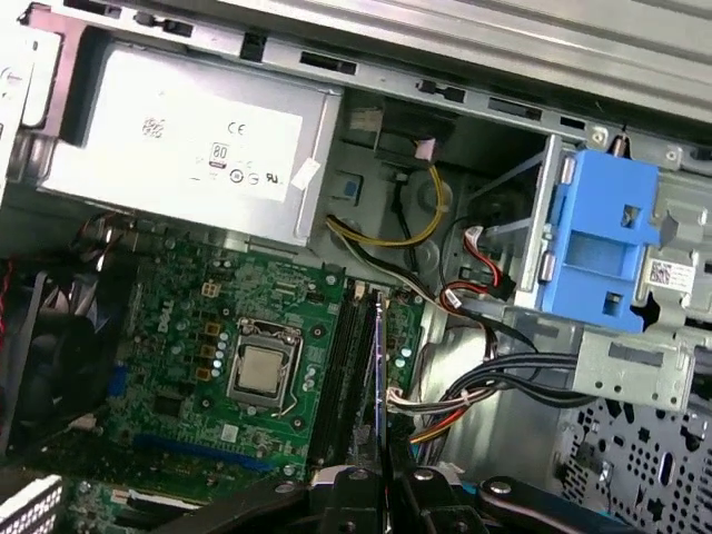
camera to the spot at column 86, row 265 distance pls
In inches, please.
10.5 inches
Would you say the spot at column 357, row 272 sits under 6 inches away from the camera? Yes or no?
No
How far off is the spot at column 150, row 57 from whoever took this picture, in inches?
8.3 inches
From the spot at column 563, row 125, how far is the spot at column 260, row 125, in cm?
14.7 centimetres
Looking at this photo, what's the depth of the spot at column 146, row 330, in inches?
13.8 inches
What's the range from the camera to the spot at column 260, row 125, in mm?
214 millimetres
